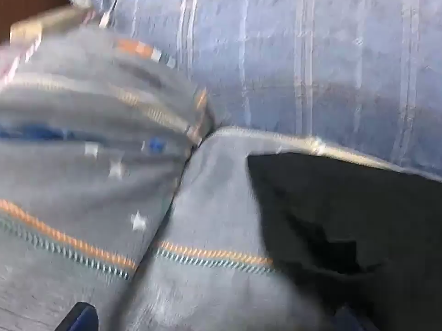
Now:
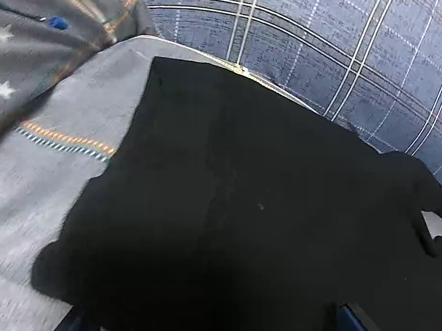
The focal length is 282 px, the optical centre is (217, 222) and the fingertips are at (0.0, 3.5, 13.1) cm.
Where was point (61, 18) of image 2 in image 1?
[157, 139]
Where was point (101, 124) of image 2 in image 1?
[231, 234]
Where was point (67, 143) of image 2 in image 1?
[209, 258]
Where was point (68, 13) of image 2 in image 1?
[160, 132]
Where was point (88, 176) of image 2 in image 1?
[242, 286]
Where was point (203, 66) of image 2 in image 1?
[289, 156]
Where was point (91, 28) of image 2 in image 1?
[180, 139]
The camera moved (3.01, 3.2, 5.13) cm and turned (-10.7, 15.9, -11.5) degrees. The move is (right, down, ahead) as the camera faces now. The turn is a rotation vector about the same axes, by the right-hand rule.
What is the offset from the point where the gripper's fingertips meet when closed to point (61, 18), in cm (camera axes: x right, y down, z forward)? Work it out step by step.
In image 1: (157, 139)
Lens distortion: too large to triangulate
Estimated depth ≈ 16.6 cm
Right of the camera ≈ -13.4 cm
Down from the camera ≈ -17.5 cm
Offset = (right, down, depth) - fingertips = (-13.4, -17.5, 16.6) - (0.0, 3.5, 13.1) = (-13.4, -21.0, 3.5) cm
Is that point where the fingertips would close? no
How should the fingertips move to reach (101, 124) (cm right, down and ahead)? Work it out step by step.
In image 1: (231, 234)
Lens distortion: too large to triangulate
Estimated depth ≈ 17.4 cm
Right of the camera ≈ -8.0 cm
Down from the camera ≈ -6.8 cm
Offset = (right, down, depth) - fingertips = (-8.0, -6.8, 17.4) - (0.0, 3.5, 13.1) = (-8.0, -10.3, 4.3) cm
Is that point where the fingertips would close? no
